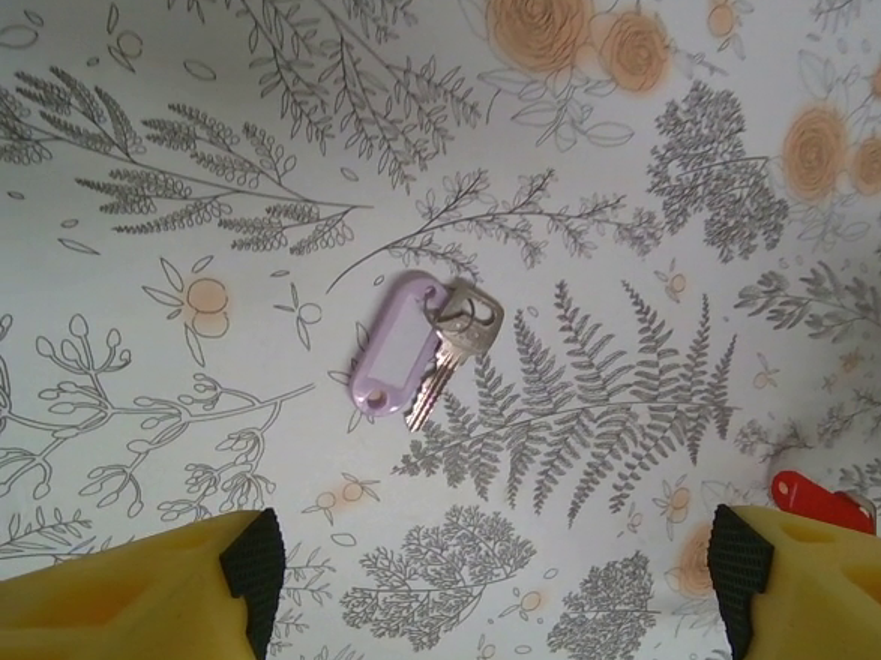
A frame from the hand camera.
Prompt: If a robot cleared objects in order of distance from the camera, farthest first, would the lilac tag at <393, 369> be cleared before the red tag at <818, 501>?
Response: no

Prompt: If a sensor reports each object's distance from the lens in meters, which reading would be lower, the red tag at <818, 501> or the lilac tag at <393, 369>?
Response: the lilac tag

